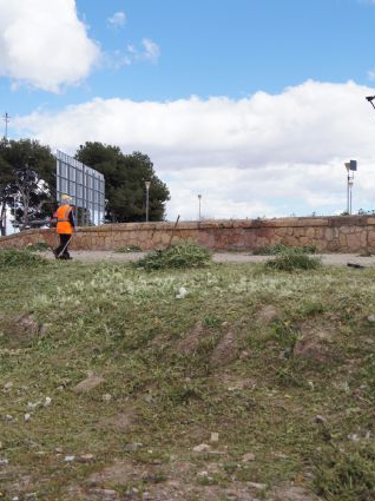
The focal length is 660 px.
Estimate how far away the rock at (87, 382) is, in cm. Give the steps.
Opposite edges: (76, 392), (96, 373)
Physical span ≈ 19.0 cm
Span in the image = √((96 - 76)² + (392 - 373)²) = 28 px
Distance = focal length × physical span / span in the image = 660 × 19.0 / 28 = 447.9 cm
